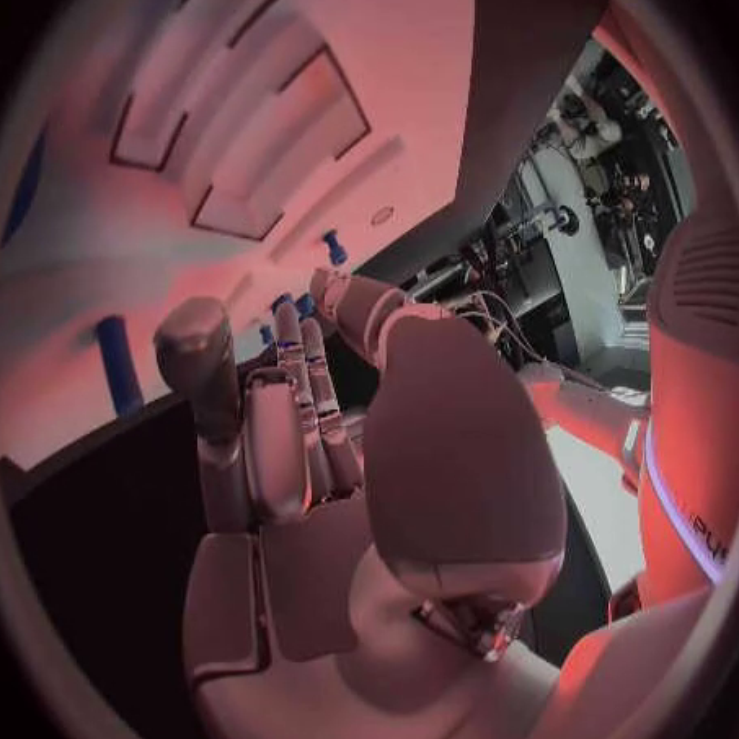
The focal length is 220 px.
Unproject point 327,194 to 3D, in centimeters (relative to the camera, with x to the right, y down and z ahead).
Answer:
(-2.7, -8.8, 11.9)

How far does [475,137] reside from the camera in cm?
12.7

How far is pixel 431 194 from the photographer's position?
0.193 m

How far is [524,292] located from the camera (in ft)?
3.816

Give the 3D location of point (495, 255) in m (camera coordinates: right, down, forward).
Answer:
(0.339, -0.247, 0.503)

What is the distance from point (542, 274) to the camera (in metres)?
1.090

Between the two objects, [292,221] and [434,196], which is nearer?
[292,221]

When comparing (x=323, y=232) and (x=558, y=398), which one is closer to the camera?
(x=323, y=232)

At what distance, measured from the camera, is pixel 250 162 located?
0.057 meters

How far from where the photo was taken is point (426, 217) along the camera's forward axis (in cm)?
24.6

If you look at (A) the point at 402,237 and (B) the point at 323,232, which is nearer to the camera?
(B) the point at 323,232

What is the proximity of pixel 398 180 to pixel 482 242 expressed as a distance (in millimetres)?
534

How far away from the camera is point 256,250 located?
4.88 inches

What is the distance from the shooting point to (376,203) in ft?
0.497

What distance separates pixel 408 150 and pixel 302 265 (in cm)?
11.2

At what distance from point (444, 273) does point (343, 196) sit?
4.892 feet

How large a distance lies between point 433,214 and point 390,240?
0.211 ft
